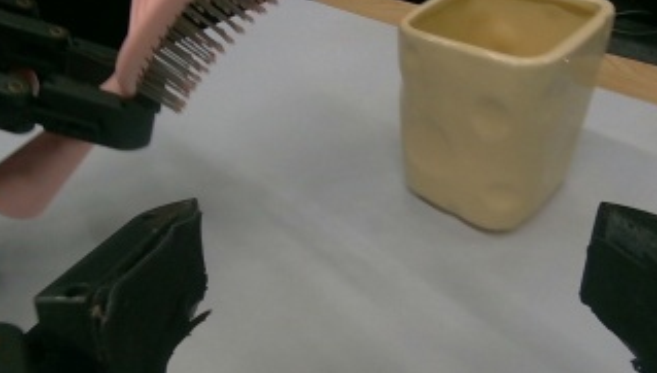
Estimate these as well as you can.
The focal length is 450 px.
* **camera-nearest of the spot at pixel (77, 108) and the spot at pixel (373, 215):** the spot at pixel (77, 108)
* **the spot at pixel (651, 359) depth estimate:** 7 centimetres
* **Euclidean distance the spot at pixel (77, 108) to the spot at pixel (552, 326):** 23 centimetres
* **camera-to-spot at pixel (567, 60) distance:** 19 centimetres
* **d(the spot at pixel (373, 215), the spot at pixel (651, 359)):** 21 centimetres
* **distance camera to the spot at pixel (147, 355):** 7 centimetres
